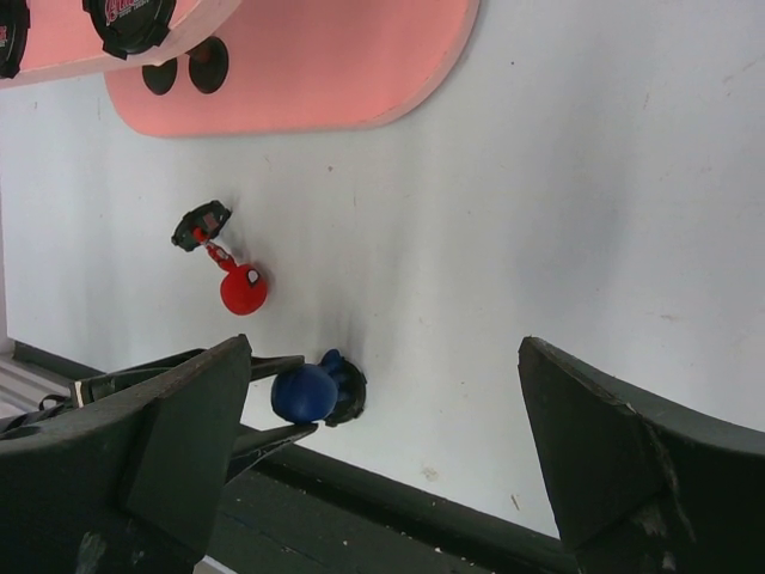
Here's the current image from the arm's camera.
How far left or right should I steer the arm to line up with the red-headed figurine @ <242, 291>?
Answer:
left by 12.5 centimeters
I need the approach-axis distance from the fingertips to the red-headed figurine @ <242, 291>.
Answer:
~17.2 centimeters
